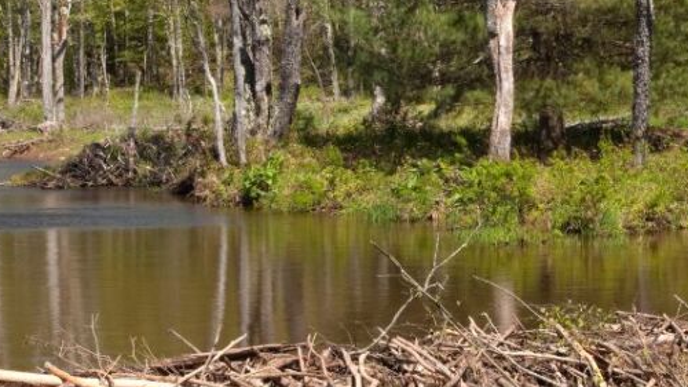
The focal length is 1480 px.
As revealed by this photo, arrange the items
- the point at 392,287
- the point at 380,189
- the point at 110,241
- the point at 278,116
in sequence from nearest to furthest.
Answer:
the point at 392,287 < the point at 110,241 < the point at 380,189 < the point at 278,116

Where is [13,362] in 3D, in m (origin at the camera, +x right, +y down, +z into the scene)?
(-2.91, 1.50, 13.34)

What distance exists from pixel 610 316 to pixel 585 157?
54.5 feet

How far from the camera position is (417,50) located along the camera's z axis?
31703 millimetres

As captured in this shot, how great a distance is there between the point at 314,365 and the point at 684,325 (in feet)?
8.83

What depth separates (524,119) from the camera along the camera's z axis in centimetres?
3402

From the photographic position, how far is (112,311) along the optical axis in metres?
16.7

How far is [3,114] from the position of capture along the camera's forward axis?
62965 mm

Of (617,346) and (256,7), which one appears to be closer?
(617,346)

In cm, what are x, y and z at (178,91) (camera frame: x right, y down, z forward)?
(-815, -501, 7477)

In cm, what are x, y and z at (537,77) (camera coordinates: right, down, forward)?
(428, -256, 3273)

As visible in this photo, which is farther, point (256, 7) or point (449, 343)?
point (256, 7)

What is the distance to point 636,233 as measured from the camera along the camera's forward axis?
938 inches

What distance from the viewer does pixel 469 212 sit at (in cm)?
2565

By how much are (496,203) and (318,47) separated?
41525mm

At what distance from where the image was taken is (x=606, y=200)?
2435 centimetres

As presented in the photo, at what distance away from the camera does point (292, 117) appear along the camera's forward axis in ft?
120

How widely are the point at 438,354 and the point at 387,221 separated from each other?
18.2 m

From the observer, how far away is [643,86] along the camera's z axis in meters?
29.0

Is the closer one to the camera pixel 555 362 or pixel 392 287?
pixel 555 362

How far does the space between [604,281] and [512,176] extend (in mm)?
7229

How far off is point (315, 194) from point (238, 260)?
8.88m

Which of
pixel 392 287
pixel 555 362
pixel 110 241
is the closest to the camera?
pixel 555 362
